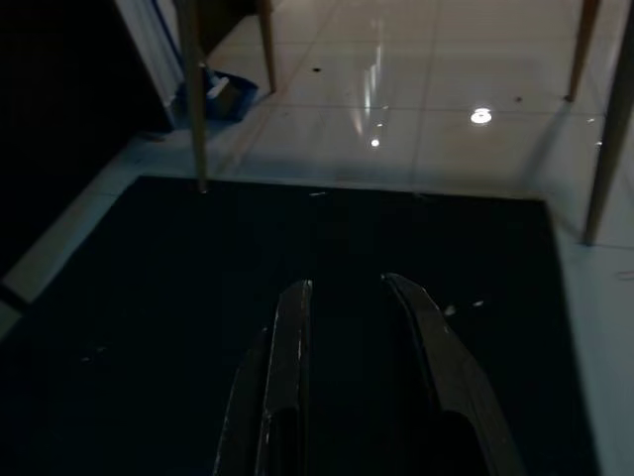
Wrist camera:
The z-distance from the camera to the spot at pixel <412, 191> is 1117 mm.
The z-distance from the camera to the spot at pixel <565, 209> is 1003 mm.
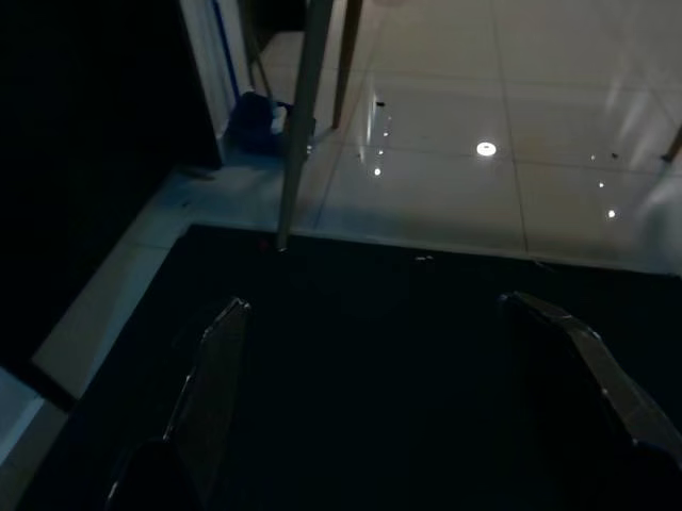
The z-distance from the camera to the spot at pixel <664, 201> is 1224 mm.
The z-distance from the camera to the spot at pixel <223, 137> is 1327 mm.
